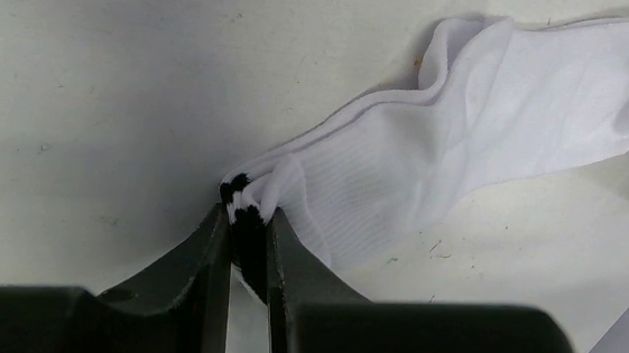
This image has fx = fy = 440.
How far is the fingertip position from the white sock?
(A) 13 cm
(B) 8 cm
(A)
